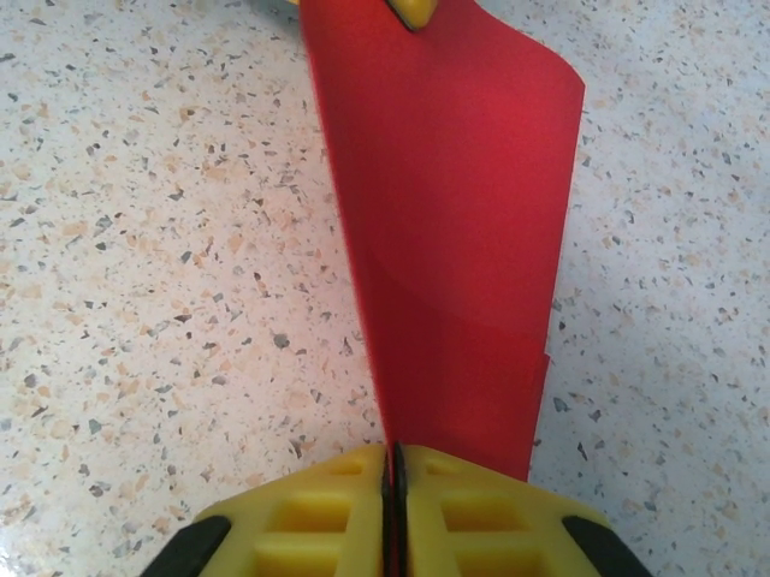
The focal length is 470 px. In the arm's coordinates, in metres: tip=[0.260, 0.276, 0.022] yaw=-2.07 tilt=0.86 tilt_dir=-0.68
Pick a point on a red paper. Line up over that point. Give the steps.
Red paper: pixel (450, 119)
Spot straight below the gripper: (381, 470)
Error right in the picture ≈ 0.019 m
Error up in the picture ≈ 0.096 m
Picture right, in the arm's axes = (cos(yaw), sin(yaw)) = (cos(-2.07), sin(-2.07)) = (-0.479, -0.878)
Picture up, in the arm's axes = (-sin(yaw), cos(yaw)) = (0.878, -0.479)
Move = error right × picture right + error up × picture up = 0.019 × (-0.479, -0.878) + 0.096 × (0.878, -0.479) = (0.075, -0.063) m
Target = tip + move = (0.260, 0.276) + (0.075, -0.063) = (0.335, 0.213) m
Length of the move = √(0.075² + (-0.063)²) = 0.098 m
Already lined up (within 0.02 m)? 0.098 ≥ 0.02, so no
